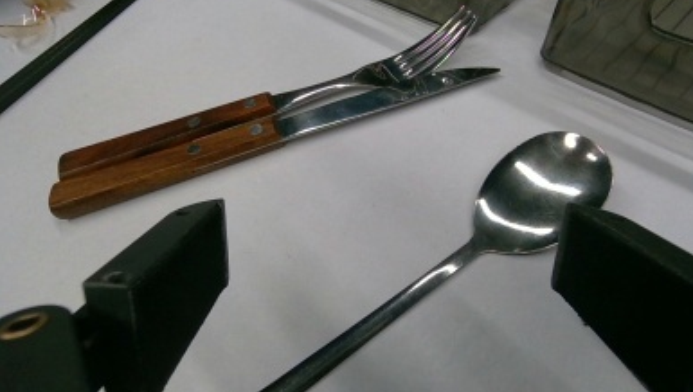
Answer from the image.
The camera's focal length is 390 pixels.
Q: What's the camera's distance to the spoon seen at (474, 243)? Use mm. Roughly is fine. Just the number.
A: 135
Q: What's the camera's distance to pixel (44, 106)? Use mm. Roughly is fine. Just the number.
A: 212
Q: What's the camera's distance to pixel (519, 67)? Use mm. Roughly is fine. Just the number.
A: 188
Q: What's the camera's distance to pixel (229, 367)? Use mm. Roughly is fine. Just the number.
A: 122
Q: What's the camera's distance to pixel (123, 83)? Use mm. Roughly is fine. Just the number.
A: 217
